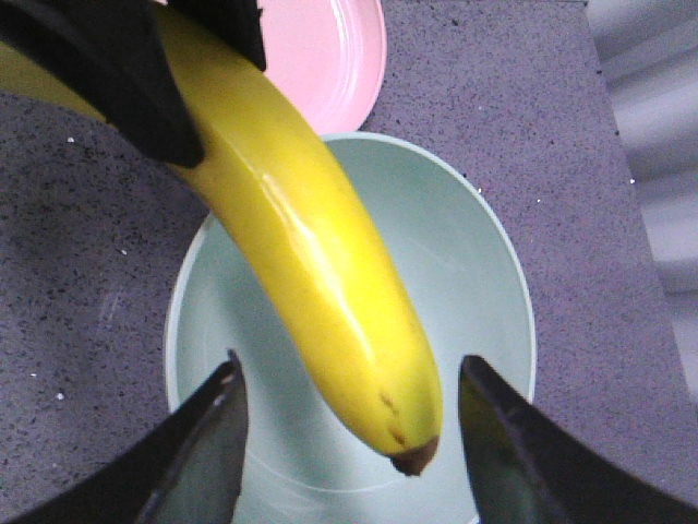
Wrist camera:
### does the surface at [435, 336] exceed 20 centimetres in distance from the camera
yes

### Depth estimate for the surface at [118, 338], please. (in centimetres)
That's 27.1 centimetres.

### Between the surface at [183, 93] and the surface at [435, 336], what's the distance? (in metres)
Best guess: 0.227 metres.

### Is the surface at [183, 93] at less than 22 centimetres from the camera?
yes

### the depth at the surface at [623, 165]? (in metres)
0.545 metres.

